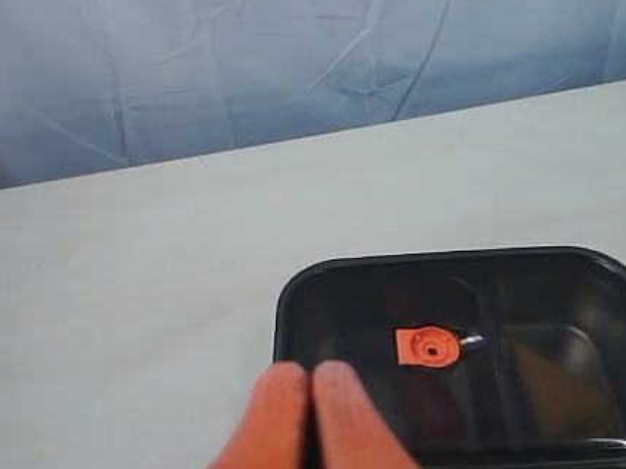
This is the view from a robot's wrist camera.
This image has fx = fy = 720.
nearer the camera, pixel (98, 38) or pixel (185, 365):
pixel (185, 365)
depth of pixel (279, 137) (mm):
776
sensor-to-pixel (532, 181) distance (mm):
626
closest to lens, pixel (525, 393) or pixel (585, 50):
pixel (525, 393)
